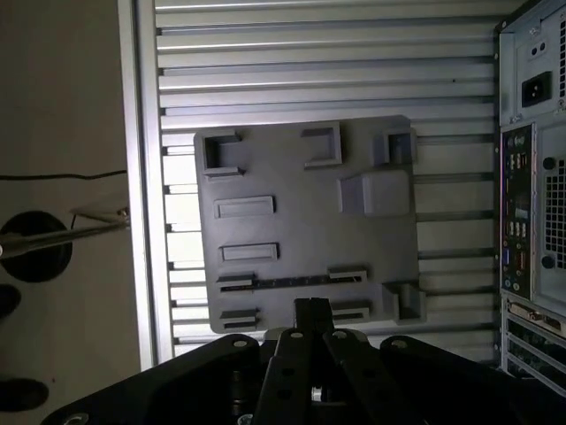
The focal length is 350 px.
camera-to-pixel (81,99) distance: 1.12 m
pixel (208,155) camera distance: 0.32 m
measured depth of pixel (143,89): 0.35 m
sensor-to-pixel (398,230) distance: 0.35 m
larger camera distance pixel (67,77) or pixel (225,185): pixel (67,77)
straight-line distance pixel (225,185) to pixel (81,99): 1.03 m
